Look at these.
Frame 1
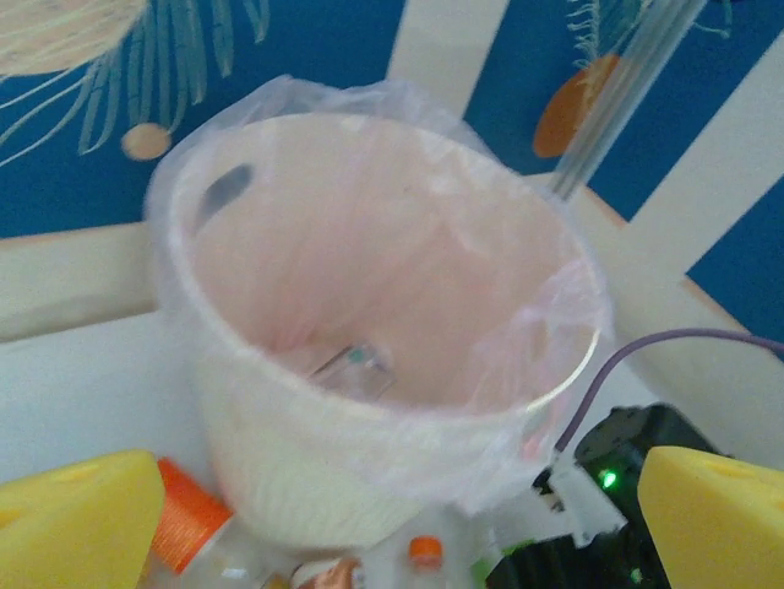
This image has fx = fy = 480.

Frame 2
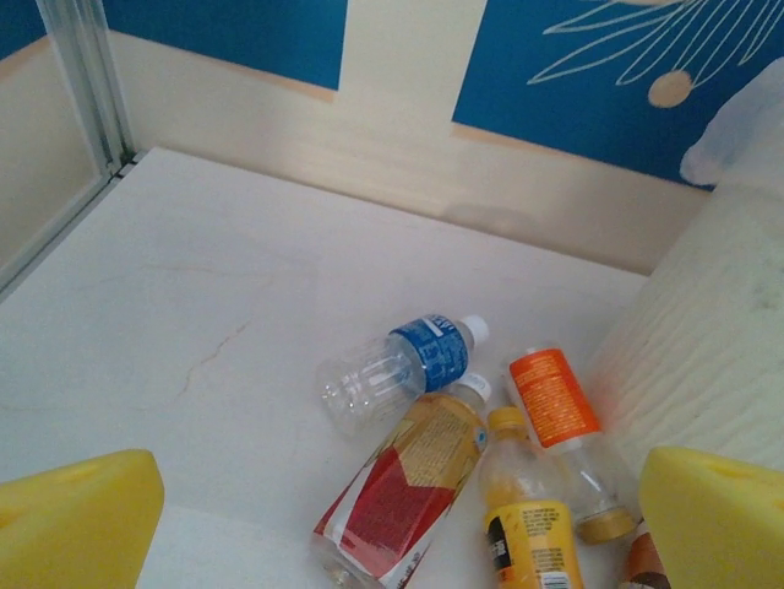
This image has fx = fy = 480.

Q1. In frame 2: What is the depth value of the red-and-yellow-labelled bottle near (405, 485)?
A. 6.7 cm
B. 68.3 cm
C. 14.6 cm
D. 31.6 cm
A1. D.

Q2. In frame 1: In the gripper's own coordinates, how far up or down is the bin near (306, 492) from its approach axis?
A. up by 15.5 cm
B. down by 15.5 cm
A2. B.

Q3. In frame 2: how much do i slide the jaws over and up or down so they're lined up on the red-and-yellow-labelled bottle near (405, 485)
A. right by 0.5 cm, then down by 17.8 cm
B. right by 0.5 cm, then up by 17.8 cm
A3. A.

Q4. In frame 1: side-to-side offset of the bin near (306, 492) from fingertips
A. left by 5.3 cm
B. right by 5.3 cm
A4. A.

